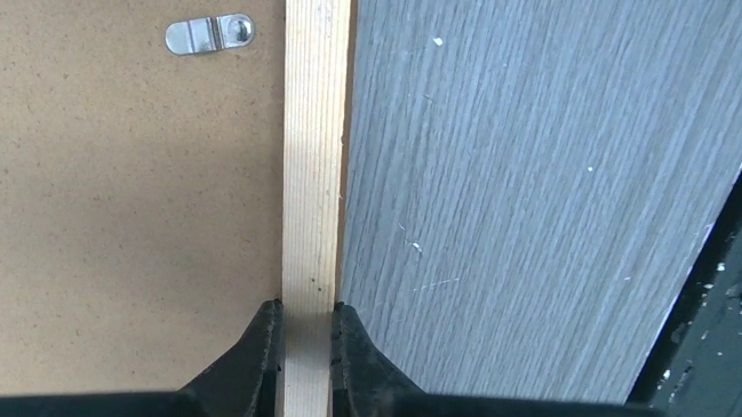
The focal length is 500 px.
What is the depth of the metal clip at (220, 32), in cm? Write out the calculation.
Physical size ~ 2.2 cm
Opposite edges: (166, 39), (253, 28)
Size in the image = sqrt((253 - 166)**2 + (39 - 28)**2) = 88 px
Depth = focal length * physical size / size in the image = 500 * 2.2 / 88 = 12.5 cm
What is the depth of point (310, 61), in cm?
11.4
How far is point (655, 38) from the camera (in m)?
0.172
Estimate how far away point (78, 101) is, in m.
0.134
